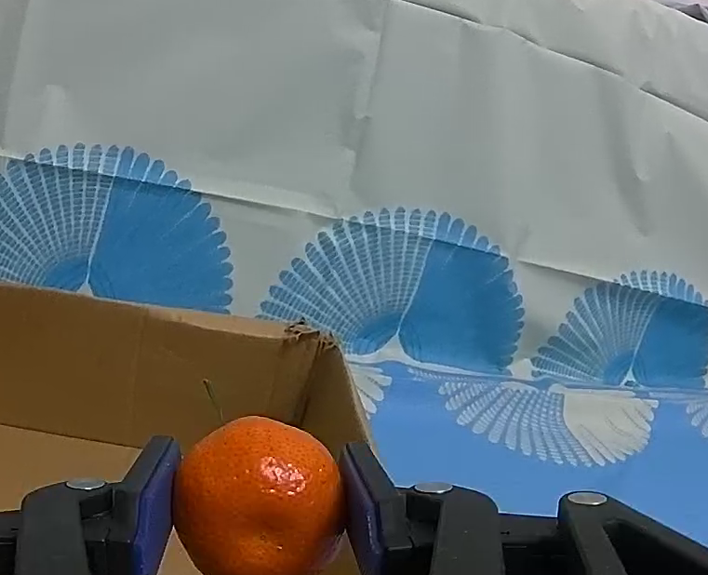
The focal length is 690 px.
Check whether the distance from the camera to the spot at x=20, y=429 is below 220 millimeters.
no
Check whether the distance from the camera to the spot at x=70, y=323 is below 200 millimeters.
no
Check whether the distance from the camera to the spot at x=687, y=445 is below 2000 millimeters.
yes
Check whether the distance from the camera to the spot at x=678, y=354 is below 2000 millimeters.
yes
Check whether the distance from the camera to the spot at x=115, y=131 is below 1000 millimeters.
yes
